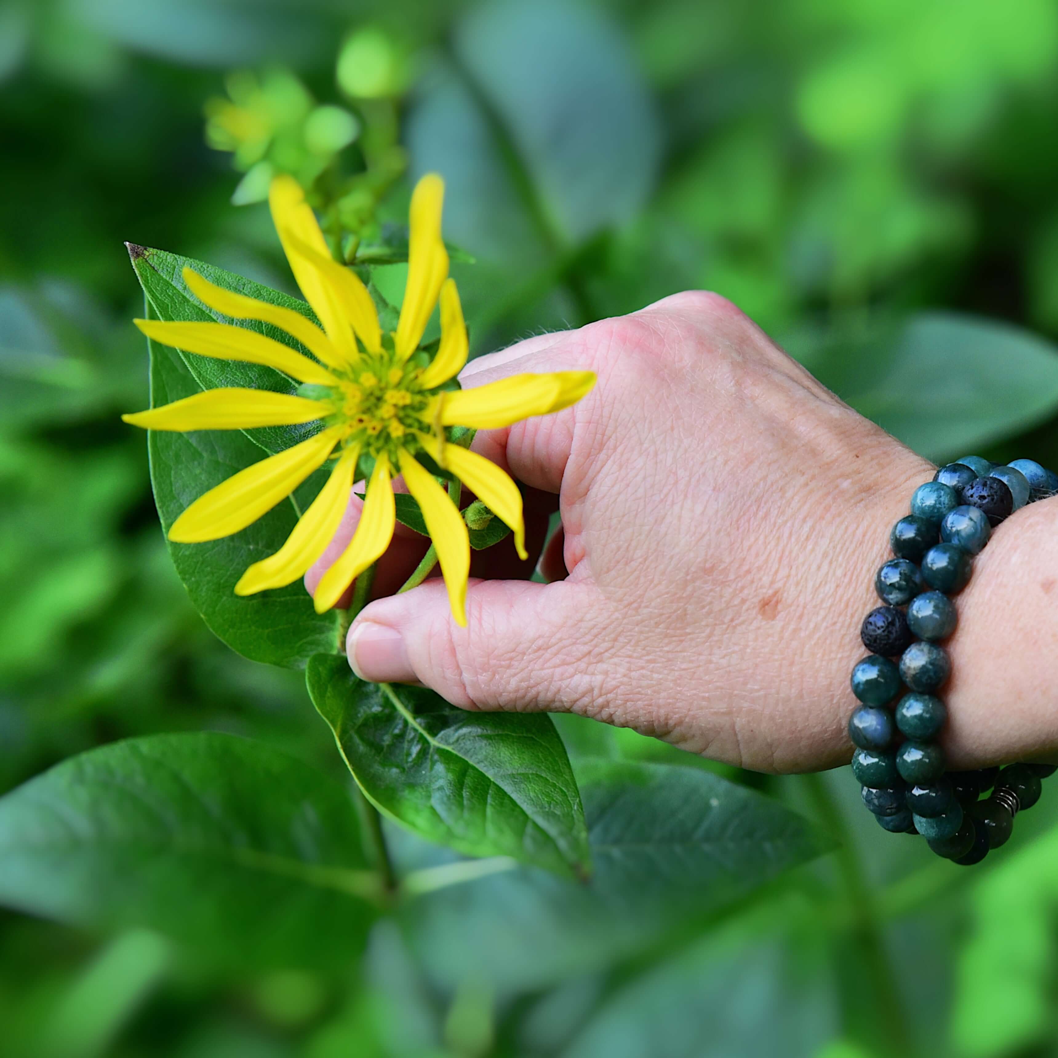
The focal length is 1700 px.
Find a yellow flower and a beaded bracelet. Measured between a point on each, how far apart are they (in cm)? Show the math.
Yellow flower: pixel (353, 405), depth ≈ 30.7 cm
Beaded bracelet: pixel (926, 666), depth ≈ 30.2 cm
Gap across the image ≈ 11.3 cm
Depth gap = 30.7 - 30.2 = 0.5 cm
Straight-line distance = sqrt(gap across the image^2 + depth gap^2) = sqrt(11.3^2 + 0.5^2) = 11.3 cm
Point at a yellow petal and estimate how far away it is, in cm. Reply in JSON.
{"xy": [229, 411], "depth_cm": 29.9}
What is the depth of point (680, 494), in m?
0.31
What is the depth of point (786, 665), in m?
0.31
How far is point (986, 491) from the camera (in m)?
0.32
